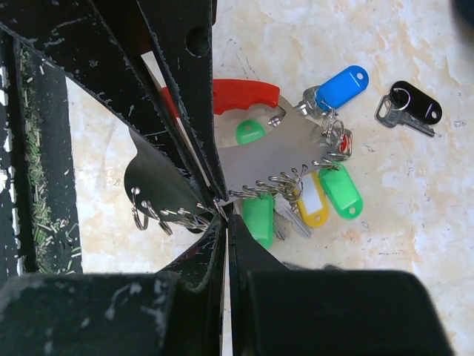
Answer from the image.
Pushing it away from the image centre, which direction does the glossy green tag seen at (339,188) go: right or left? right
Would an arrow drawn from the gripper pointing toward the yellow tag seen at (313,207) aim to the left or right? right
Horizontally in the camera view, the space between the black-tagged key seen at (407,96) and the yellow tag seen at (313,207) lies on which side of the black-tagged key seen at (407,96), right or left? left
